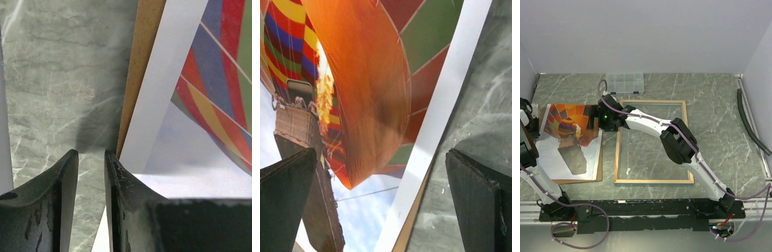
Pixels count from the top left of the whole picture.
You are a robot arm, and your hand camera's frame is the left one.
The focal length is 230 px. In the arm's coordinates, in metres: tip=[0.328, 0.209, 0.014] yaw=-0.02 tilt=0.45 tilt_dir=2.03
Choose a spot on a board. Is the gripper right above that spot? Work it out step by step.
Board: at (143, 53)
Going straight down, the gripper lands at: (92, 150)
Error right in the image ~ 0.029 m
Error up in the image ~ 0.066 m
Image right, in the arm's axes = (cos(yaw), sin(yaw)) = (cos(-0.02), sin(-0.02)) = (1.000, -0.020)
Image up, in the arm's axes = (-sin(yaw), cos(yaw)) = (0.020, 1.000)
Move = error right * image right + error up * image up = 0.029 * (1.000, -0.020) + 0.066 * (0.020, 1.000) = (0.030, 0.065) m
Goal = tip + move = (0.328, 0.209) + (0.030, 0.065) = (0.358, 0.274) m
Distance to move = sqrt(0.030**2 + 0.065**2) = 0.072 m
Lined up (within 0.02 m)? 0.072 >= 0.02, so no
